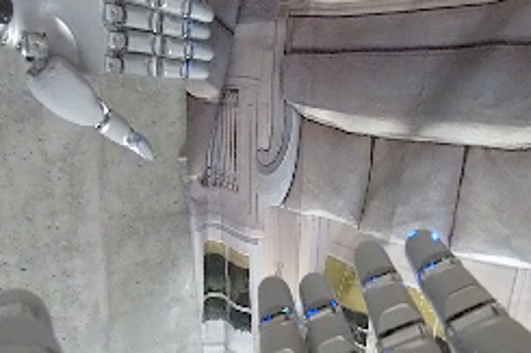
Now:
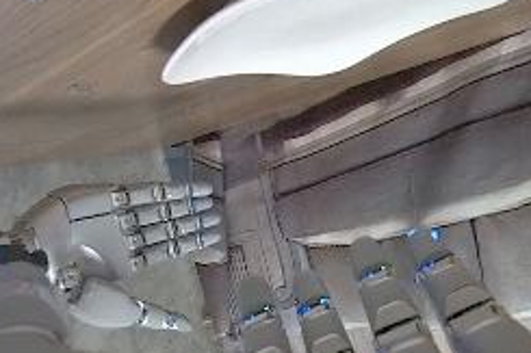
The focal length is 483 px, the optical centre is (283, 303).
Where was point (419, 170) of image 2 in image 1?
[436, 76]
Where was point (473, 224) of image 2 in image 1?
[467, 150]
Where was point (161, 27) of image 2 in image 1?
out of view
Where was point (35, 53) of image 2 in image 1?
out of view
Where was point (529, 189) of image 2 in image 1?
out of view
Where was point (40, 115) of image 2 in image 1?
out of view
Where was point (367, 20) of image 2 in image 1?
out of view
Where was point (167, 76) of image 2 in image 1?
out of view
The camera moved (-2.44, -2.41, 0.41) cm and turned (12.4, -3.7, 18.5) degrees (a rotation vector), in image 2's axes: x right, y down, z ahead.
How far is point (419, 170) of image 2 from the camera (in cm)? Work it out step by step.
Match in image 1: (436, 76)
Lens distortion: small, but non-square pixels can throw off triangulation
Depth by eye ≈ 76.1 cm
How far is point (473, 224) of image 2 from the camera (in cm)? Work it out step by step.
Match in image 1: (467, 150)
Lens distortion: small, but non-square pixels can throw off triangulation
Depth by eye ≈ 70.3 cm
